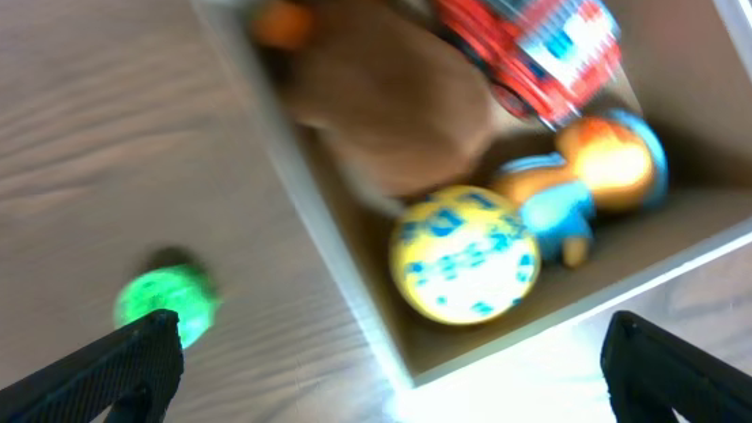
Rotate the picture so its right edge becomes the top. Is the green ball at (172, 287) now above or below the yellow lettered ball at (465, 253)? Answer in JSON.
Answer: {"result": "below"}
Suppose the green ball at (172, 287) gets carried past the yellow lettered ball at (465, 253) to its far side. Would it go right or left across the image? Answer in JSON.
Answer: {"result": "right"}
